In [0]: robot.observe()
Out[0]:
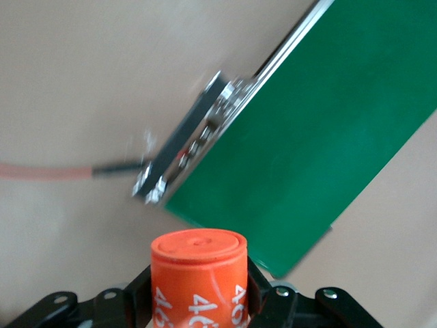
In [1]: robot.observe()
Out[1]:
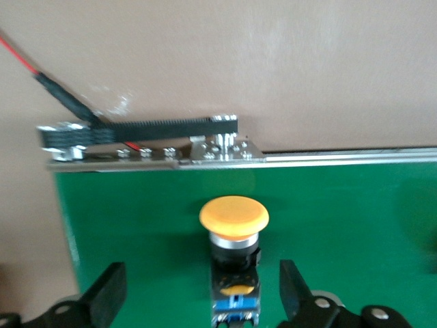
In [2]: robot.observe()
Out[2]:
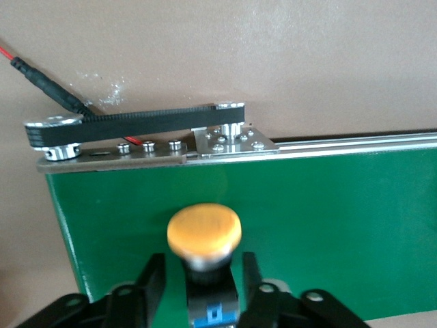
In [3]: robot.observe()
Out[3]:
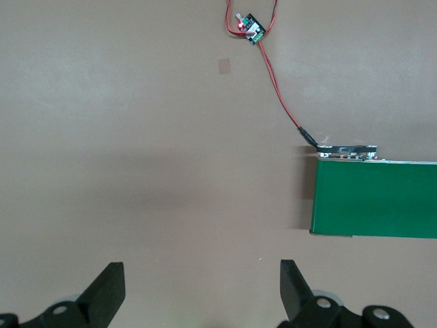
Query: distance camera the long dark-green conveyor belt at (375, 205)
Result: 50.5 centimeters
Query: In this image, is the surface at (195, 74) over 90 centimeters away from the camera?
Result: no
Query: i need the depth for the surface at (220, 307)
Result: 65.5 centimeters
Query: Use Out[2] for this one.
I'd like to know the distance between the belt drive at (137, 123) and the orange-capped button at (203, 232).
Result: 7.1 centimeters
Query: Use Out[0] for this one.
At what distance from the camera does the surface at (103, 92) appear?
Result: 24.2 centimeters
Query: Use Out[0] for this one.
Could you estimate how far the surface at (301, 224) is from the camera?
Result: 25.4 centimeters
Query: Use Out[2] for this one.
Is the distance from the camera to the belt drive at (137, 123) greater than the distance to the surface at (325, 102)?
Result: no
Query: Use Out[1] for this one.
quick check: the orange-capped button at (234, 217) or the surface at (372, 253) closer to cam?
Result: the orange-capped button at (234, 217)
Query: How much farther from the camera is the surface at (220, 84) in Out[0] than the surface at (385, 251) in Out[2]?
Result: 3.5 centimeters
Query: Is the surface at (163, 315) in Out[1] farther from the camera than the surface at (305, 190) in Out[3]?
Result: no
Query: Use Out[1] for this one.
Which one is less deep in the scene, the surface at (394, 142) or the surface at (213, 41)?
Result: the surface at (213, 41)
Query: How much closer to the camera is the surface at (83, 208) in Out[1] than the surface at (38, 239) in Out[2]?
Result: 5.9 centimeters
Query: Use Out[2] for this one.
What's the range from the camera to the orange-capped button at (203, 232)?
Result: 14.1 centimeters
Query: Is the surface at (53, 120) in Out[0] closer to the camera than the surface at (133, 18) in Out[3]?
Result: yes
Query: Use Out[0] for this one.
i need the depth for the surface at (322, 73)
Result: 21.2 centimeters
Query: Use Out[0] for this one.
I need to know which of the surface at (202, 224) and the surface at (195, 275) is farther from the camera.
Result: the surface at (202, 224)
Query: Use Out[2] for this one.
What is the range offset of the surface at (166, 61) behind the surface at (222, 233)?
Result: 5.0 centimeters
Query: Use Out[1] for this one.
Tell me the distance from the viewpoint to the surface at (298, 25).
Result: 20.5 centimeters
